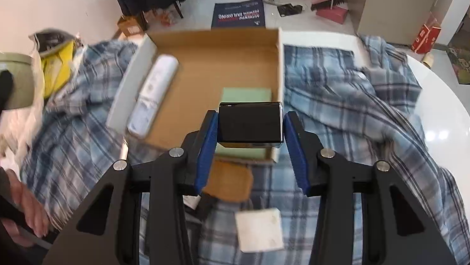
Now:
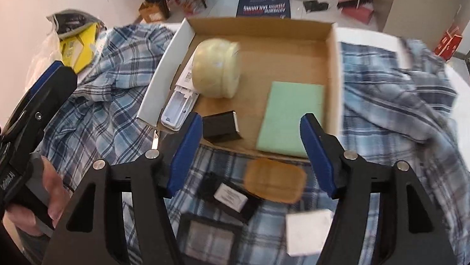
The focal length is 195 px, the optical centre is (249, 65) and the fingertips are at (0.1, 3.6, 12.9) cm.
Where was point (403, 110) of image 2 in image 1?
[356, 109]
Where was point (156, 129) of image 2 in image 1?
[125, 136]
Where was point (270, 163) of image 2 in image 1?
[221, 165]
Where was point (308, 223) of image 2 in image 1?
[257, 221]
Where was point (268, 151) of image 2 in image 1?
[221, 153]
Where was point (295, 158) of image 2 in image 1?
[246, 159]
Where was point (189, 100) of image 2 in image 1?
[150, 109]
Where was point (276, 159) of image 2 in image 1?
[227, 161]
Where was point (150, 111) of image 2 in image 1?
[118, 121]
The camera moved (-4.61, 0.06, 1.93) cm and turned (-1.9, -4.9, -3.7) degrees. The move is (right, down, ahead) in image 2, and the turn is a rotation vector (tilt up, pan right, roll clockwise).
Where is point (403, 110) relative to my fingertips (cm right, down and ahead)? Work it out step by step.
In image 1: (356, 109)
Lens distortion: too large to triangulate
Depth by eye ~ 18.0 cm
Right of the camera ~ 19.2 cm
Down from the camera ~ 5.5 cm
From the fingertips = (right, down, depth) - fingertips = (19.2, 5.5, 18.0) - (0.1, 3.6, 12.9) = (19.1, 1.9, 5.1) cm
Between the fingers? no
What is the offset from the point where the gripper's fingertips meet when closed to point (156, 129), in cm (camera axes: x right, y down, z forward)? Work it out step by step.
In image 1: (125, 136)
Lens distortion: too large to triangulate
Depth by eye ~ 22.5 cm
Right of the camera ~ -12.2 cm
Down from the camera ~ 8.3 cm
From the fingertips = (right, down, depth) - fingertips = (-12.2, 8.3, 22.5) - (0.1, 3.6, 12.9) = (-12.3, 4.7, 9.6) cm
Between the fingers? no
